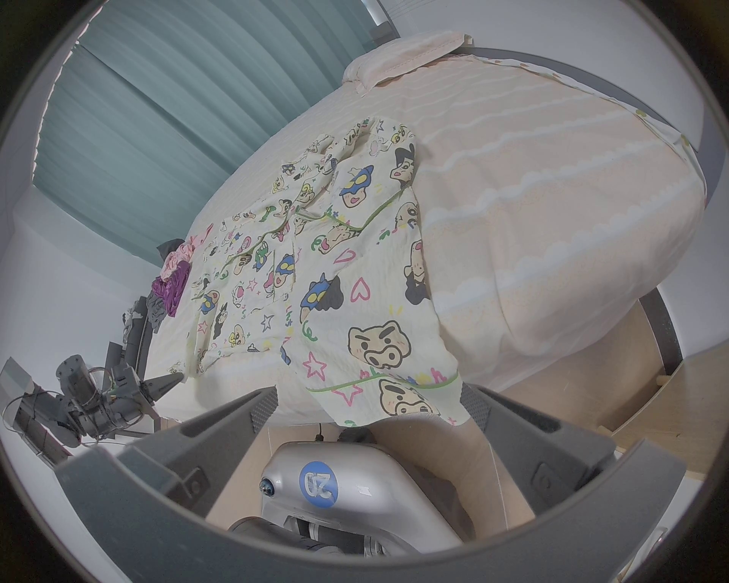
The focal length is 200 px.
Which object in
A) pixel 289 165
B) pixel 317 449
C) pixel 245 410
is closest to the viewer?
pixel 245 410

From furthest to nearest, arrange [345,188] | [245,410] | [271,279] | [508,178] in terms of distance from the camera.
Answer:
[271,279], [345,188], [508,178], [245,410]

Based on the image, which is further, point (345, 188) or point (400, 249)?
point (345, 188)

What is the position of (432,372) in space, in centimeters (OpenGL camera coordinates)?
(4.5, -5.2, -11.9)

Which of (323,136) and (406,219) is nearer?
(406,219)

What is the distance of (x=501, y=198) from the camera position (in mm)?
148

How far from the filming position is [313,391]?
6.37 inches

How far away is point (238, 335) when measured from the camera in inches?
9.93

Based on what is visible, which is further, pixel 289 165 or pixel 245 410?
pixel 289 165

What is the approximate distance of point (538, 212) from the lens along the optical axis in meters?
0.127

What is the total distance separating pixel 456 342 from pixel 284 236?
27.1 cm

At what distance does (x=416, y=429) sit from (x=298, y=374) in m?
0.456

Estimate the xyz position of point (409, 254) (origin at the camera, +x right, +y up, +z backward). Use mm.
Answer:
(39, 32, -167)

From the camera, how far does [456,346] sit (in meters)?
0.133

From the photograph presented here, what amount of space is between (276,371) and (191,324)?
328mm

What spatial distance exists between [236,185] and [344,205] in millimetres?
896

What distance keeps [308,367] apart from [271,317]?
0.093 meters

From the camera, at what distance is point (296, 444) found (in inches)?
14.29

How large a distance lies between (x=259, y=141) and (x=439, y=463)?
6.713 ft

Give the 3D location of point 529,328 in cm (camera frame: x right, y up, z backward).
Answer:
(12.3, -2.7, -11.9)

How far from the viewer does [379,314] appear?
0.159 metres

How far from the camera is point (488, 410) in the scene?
67 millimetres

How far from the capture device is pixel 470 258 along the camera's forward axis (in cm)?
14.5
